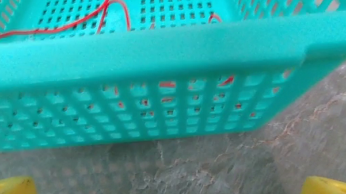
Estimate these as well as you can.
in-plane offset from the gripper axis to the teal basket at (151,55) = 4 mm left, 53 mm up.
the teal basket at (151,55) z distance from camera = 61 mm.
